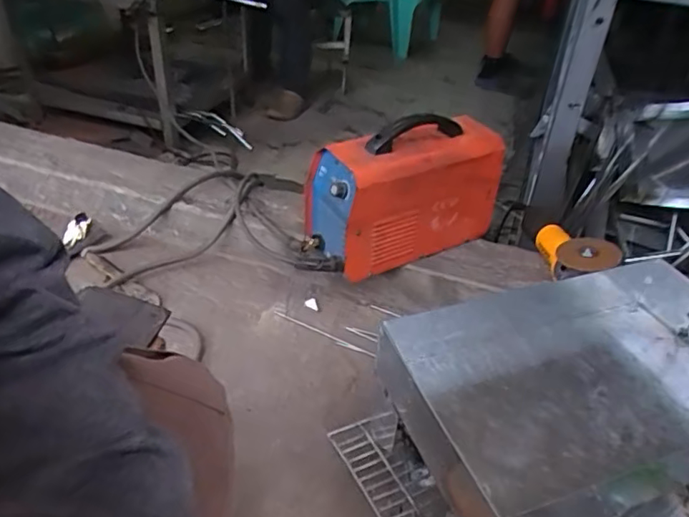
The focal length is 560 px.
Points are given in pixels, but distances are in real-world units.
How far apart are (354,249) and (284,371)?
235 millimetres

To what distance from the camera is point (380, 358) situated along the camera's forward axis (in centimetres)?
57.2

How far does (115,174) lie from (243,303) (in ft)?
1.368

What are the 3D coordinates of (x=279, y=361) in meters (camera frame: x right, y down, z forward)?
(-0.111, 0.175, 0.965)

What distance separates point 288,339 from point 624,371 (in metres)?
0.574

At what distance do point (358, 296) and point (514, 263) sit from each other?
29.8 centimetres

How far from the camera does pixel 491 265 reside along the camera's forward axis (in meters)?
1.025

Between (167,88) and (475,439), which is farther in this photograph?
(167,88)

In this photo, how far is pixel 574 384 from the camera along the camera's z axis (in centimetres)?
58.0

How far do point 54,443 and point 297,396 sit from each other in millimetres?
701

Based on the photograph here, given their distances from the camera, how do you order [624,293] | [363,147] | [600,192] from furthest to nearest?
[600,192], [363,147], [624,293]

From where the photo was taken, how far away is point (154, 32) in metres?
1.819

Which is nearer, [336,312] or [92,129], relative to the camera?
[336,312]

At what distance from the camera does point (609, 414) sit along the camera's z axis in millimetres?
550

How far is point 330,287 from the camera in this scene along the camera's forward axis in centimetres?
109.5

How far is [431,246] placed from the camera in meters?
1.016

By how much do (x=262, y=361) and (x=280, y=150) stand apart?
1.397m

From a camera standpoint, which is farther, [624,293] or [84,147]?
[84,147]

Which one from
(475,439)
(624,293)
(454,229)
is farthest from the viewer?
(454,229)

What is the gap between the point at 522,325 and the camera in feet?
2.061

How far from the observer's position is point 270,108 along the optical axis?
2465 mm

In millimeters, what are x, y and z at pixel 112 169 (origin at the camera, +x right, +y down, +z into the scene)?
(-494, -190, 1220)

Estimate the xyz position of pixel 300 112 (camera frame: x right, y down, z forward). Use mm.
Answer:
(-191, -630, 2441)
